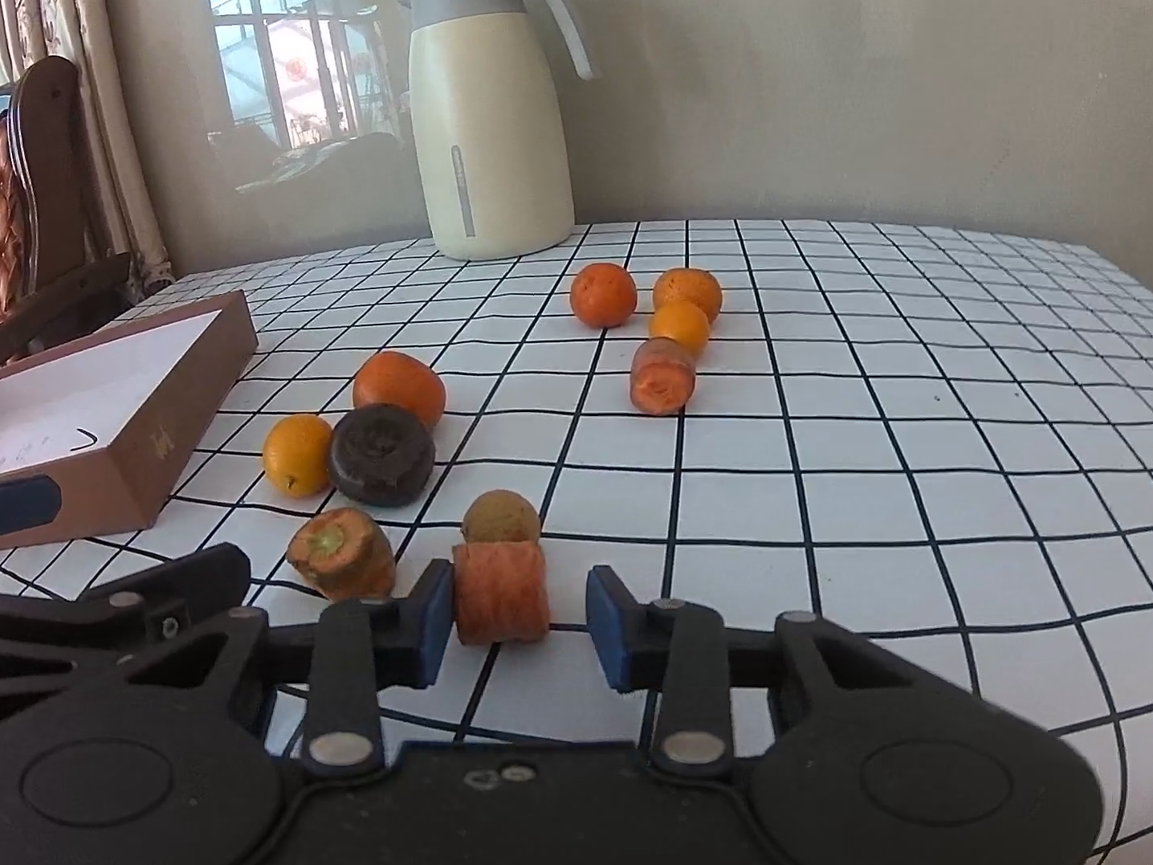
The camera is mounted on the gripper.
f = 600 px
Is the width of the carrot-coloured stub located at 661,385 above 6 centimeters? No
What's the z-distance of the dark wrinkled round fruit located at 380,450 from the camera? I need it in centimeters. Just the number. 22.5
